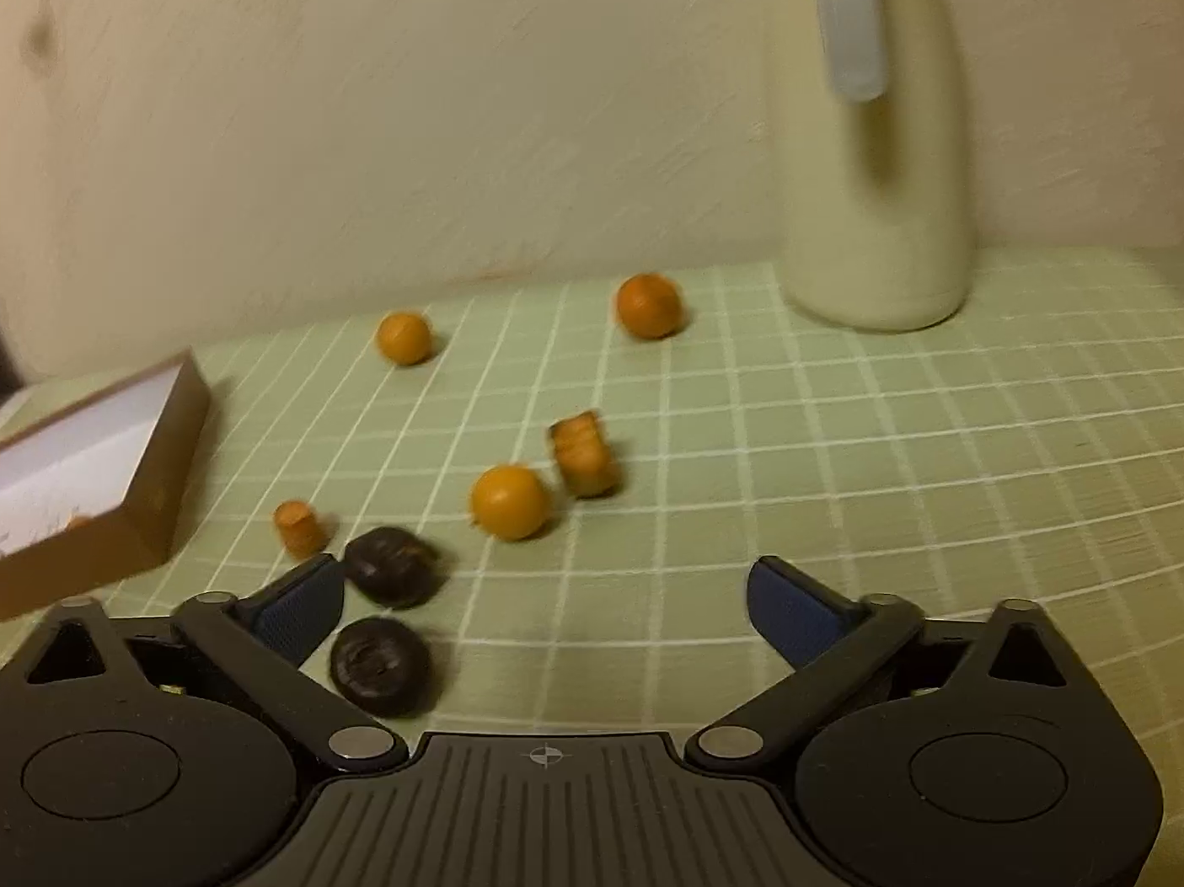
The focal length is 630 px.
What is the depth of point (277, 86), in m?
0.444
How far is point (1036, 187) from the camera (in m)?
0.370
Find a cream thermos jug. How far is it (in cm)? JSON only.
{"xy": [867, 114], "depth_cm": 26.5}
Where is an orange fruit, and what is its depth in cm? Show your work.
Position in the image: (511, 505)
Edges: (491, 467), (526, 537)
Span in pixels = √((526 − 491)² + (537 − 467)²) = 78 px
Physical span ≈ 3.3 cm
Distance = focal length × physical span ÷ span in pixels = 630 × 3.3 ÷ 78 = 26.7 cm
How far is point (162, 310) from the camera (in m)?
0.595
